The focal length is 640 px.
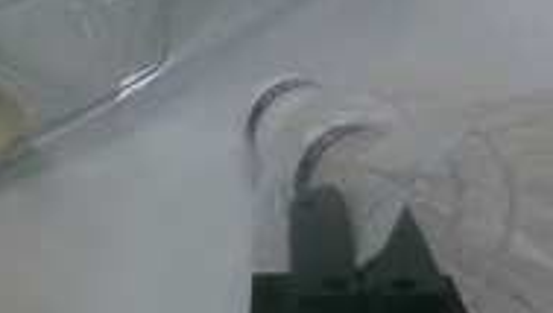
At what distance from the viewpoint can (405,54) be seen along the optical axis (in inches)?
7.74

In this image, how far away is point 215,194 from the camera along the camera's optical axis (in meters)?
0.177

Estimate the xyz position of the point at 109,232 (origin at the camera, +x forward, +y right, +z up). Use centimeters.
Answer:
(17.8, -4.7, -2.2)

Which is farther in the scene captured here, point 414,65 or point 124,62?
point 124,62

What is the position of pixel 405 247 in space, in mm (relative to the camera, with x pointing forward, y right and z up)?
(90, 18, -13)

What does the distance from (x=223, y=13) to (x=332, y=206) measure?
5.76 inches

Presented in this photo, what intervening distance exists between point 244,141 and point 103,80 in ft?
0.233

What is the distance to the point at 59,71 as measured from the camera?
241 millimetres

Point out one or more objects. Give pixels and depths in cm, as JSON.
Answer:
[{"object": "shuttlecock", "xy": [484, 203], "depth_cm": 12.1}]

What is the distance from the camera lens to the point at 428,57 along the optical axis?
0.633 ft

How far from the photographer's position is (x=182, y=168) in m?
0.188

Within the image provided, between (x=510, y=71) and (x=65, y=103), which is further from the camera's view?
(x=65, y=103)

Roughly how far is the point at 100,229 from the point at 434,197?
3.93 inches

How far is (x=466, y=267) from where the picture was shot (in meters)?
0.115

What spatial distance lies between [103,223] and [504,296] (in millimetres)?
114

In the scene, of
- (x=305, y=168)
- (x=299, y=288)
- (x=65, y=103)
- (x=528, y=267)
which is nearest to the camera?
(x=299, y=288)

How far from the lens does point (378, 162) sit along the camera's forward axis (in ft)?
0.407

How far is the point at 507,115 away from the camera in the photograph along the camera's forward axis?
130 millimetres
